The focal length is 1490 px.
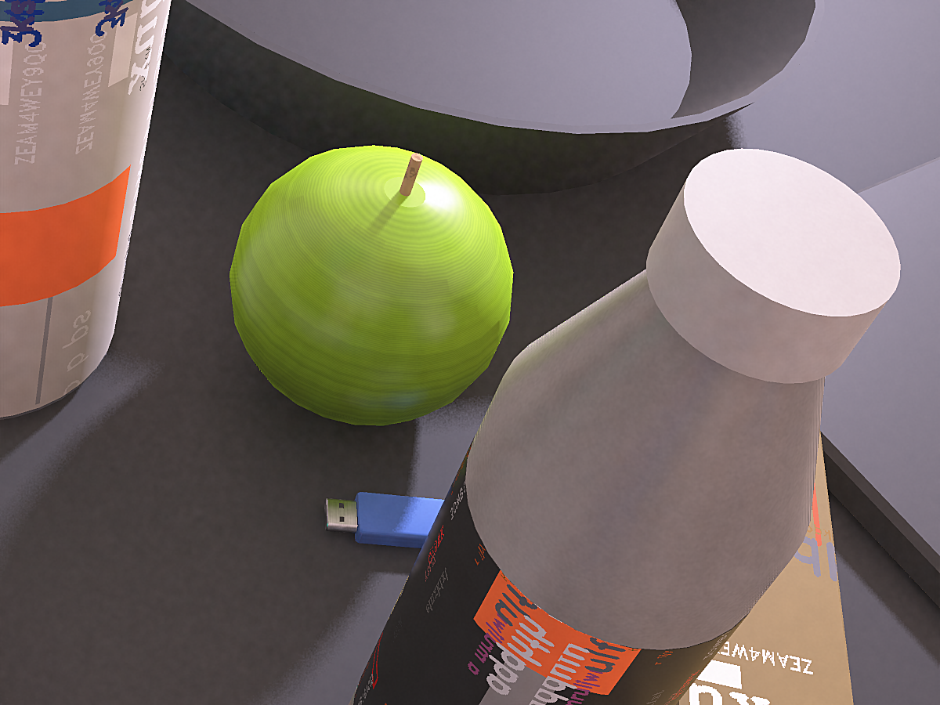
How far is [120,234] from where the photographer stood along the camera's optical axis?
12.03 inches

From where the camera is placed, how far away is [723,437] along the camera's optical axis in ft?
0.65

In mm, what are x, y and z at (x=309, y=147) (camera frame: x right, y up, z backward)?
(-44, 56, -408)

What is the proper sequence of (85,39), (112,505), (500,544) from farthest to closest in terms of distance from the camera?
(112,505), (85,39), (500,544)

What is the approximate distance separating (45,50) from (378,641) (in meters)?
0.12

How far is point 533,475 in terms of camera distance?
210 mm

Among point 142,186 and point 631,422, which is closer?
point 631,422

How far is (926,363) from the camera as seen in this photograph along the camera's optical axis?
16.05 inches

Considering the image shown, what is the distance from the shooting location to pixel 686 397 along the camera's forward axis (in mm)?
196

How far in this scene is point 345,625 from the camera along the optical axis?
1.033 ft

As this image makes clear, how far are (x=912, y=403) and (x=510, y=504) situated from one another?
21.3cm

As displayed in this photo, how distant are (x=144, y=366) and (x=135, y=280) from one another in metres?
0.03

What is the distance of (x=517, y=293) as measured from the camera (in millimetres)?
397

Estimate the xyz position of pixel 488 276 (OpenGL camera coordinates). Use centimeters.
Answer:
(0.4, 1.7, -32.3)

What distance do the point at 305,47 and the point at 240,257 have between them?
0.415 feet

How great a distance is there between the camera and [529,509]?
0.21 metres

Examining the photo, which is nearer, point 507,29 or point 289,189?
point 289,189
